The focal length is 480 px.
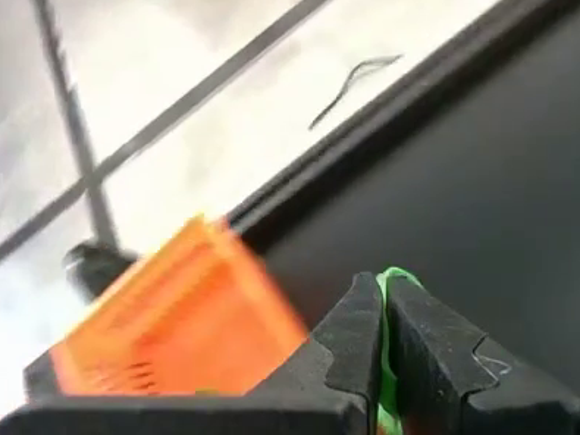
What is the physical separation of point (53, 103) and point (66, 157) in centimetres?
30.3

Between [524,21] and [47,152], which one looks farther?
[47,152]

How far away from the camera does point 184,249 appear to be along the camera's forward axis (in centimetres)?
27.2

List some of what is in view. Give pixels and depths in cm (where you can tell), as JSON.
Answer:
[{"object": "green band", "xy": [388, 419]}, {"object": "orange basket", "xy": [168, 318], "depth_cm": 30.0}]

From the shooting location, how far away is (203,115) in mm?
1531

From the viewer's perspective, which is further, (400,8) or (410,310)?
(400,8)

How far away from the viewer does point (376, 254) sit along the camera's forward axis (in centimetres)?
27.1

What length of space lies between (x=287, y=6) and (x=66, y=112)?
93.9cm

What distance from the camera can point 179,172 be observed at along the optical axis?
149.8 cm

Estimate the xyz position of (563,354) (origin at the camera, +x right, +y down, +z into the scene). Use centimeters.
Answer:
(12.8, 6.4, 20.9)

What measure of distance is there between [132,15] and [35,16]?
0.628 metres

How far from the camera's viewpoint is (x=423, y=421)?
2.83 inches

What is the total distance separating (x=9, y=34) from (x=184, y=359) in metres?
2.484

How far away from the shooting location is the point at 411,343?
0.077 meters

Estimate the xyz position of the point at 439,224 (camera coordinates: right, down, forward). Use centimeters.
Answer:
(8.4, 0.4, 25.9)

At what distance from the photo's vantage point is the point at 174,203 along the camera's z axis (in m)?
1.466

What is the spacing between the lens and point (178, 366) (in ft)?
0.996

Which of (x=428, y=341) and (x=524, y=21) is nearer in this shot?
(x=428, y=341)
